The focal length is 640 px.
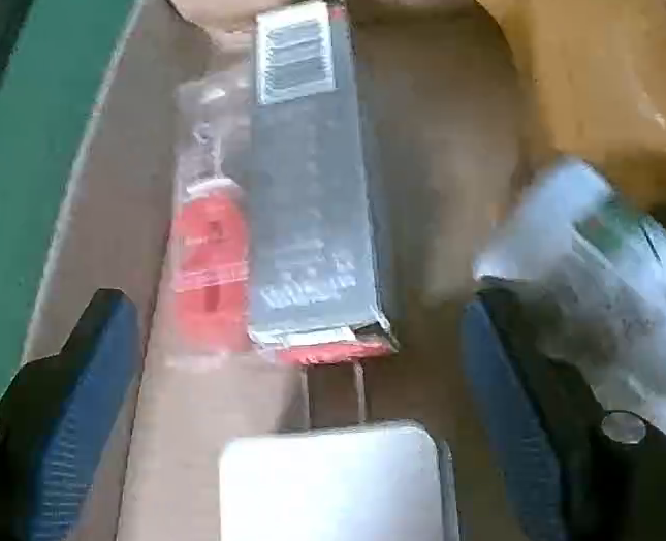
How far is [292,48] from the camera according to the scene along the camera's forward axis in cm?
14.6

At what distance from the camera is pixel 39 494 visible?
0.07 metres

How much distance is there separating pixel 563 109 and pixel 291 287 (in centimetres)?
6.6

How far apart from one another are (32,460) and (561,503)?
2.58 inches

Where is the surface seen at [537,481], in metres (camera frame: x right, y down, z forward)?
(0.027, 0.029, 0.079)

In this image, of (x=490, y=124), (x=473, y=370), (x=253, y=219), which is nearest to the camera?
(x=473, y=370)

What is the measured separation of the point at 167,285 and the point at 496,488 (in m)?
0.09

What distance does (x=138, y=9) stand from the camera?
6.27 inches

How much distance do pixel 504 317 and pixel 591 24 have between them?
0.07 m

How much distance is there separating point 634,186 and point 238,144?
93 mm

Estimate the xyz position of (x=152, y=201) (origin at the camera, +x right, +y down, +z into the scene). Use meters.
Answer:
(-0.047, -0.017, 0.159)

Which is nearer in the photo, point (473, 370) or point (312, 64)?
point (473, 370)

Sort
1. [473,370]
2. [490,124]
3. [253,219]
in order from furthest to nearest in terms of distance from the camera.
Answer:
1. [490,124]
2. [253,219]
3. [473,370]

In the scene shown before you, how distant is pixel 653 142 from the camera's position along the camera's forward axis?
114mm

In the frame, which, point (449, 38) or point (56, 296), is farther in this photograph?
point (449, 38)

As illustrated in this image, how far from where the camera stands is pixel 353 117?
13.4 centimetres

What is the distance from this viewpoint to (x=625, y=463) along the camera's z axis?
2.86 inches

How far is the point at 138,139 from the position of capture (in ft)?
0.51

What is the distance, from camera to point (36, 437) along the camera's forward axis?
0.07m

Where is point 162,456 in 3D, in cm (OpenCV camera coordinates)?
(-4.0, 4.7, 14.7)

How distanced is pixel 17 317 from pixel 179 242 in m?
0.07

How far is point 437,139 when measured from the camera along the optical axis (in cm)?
15.7

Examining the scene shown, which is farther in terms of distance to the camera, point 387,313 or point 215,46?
point 215,46
